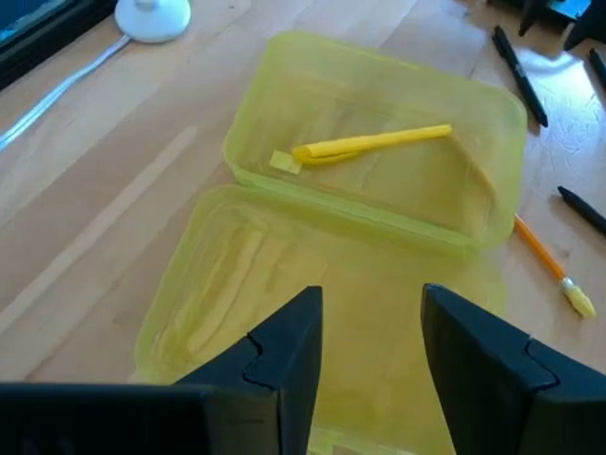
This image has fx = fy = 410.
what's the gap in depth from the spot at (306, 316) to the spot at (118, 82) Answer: 11.3 inches
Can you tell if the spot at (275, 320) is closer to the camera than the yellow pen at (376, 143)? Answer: yes
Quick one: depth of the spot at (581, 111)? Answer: 16.2 inches
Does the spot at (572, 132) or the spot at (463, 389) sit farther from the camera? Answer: the spot at (572, 132)
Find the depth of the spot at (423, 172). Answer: 13.8 inches
